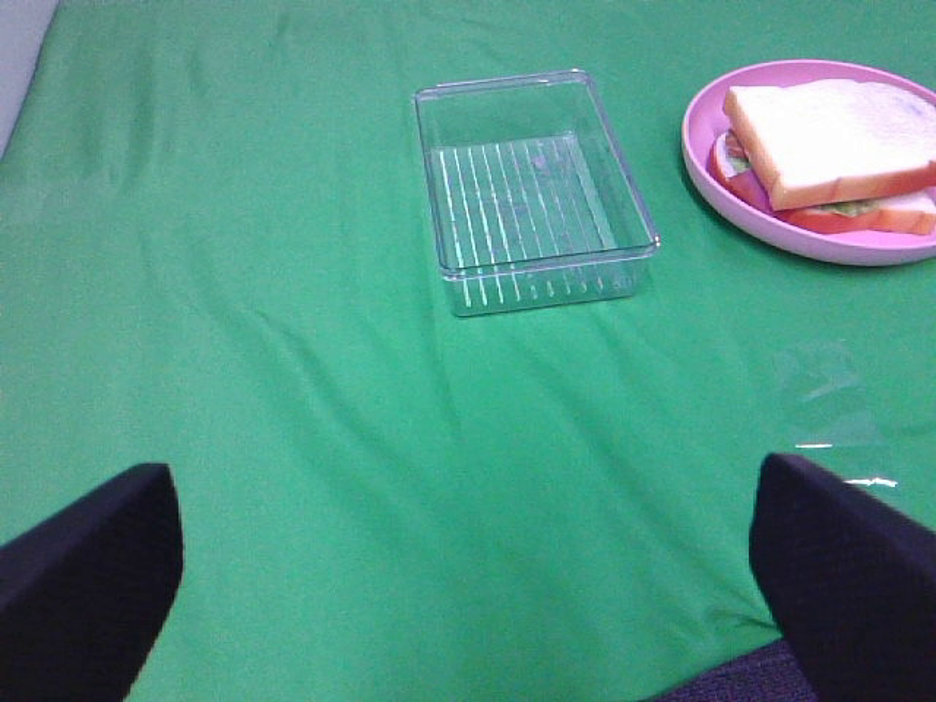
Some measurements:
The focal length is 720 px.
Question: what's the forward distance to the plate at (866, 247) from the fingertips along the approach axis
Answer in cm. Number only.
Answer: 32.5

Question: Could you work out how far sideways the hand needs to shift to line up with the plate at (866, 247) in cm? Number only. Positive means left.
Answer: -24.9

